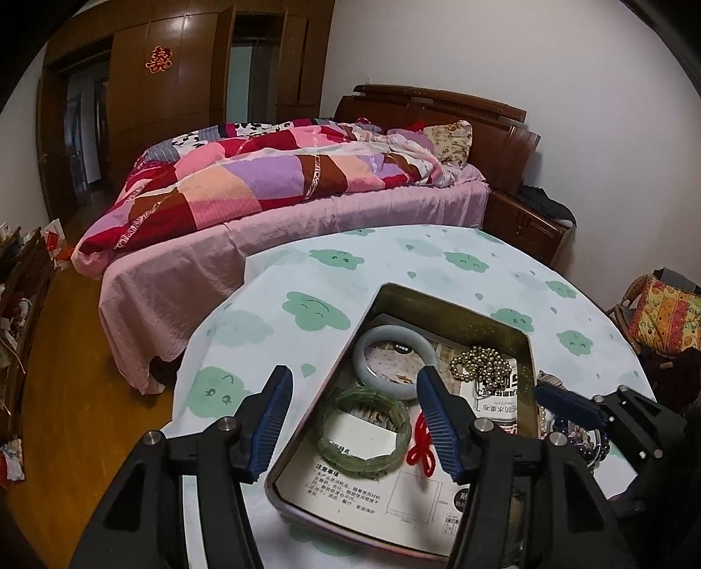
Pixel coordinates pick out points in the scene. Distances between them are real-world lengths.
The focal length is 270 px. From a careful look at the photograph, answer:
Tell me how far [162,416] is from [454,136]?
2096 mm

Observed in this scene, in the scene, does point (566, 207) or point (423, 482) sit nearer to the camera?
point (423, 482)

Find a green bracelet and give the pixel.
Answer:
[364, 431]

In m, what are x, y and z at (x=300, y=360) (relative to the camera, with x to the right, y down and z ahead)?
(-0.042, 0.046, 0.210)

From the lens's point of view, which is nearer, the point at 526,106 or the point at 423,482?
the point at 423,482

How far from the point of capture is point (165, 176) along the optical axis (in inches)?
29.67

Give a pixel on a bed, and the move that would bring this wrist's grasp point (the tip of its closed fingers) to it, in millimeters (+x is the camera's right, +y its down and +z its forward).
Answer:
(284, 193), offset (-214, -375, 645)

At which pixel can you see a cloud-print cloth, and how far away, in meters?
(315, 307), 0.259 meters

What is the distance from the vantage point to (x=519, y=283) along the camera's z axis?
0.346m

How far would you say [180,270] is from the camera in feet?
1.987

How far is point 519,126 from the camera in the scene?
1275 mm

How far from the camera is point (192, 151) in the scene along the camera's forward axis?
80.1 centimetres

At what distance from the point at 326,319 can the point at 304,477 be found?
146mm

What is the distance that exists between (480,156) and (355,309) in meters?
1.741

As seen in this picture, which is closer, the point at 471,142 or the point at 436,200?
the point at 436,200

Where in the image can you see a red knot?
(421, 451)

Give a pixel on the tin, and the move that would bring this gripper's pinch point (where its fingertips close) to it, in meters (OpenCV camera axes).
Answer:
(526, 352), offset (0.152, 0.009, 0.069)

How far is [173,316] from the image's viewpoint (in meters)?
0.649

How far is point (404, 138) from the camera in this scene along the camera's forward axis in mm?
1325

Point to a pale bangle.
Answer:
(394,361)

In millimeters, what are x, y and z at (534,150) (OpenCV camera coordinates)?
(1134, -952, 1202)

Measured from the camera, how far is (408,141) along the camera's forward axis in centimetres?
130.7

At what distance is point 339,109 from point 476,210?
6.432ft
